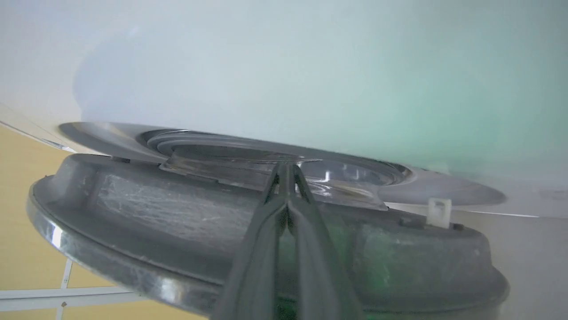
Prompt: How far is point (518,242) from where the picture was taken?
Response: about 42.2cm

